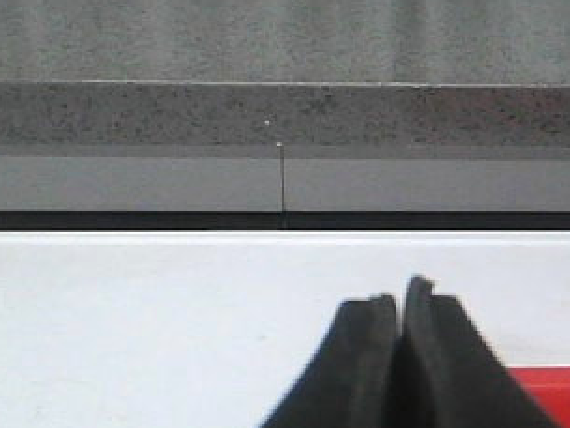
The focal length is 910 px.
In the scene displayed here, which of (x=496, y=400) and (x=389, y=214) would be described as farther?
(x=389, y=214)

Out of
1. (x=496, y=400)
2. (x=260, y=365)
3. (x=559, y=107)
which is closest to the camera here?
(x=496, y=400)

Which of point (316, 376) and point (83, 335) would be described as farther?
point (83, 335)

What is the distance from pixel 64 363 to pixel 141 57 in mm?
209

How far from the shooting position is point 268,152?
560 mm

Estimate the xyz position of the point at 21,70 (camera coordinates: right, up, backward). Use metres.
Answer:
(-0.156, 0.087, -0.569)

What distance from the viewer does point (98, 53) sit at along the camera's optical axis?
598 mm

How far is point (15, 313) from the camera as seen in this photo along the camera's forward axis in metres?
0.51

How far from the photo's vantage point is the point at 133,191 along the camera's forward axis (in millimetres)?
583

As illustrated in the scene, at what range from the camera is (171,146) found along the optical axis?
22.13 inches

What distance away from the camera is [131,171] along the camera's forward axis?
1.889ft

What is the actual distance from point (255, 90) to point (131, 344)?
160 mm

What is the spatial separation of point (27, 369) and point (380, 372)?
0.39 m

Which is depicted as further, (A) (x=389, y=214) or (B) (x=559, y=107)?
(A) (x=389, y=214)

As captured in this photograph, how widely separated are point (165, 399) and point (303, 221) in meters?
0.18

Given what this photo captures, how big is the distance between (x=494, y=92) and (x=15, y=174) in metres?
0.29

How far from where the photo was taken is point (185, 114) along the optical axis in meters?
0.55

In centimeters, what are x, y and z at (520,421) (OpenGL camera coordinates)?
(2.2, -2.0, -8.6)

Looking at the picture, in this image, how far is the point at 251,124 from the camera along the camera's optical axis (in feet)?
1.80

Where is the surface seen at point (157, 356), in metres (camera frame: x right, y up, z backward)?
(-0.061, -0.069, -0.468)

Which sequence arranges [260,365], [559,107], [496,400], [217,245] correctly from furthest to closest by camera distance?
[217,245] → [559,107] → [260,365] → [496,400]

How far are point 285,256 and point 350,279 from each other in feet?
0.15

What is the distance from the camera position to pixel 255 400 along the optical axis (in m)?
0.43
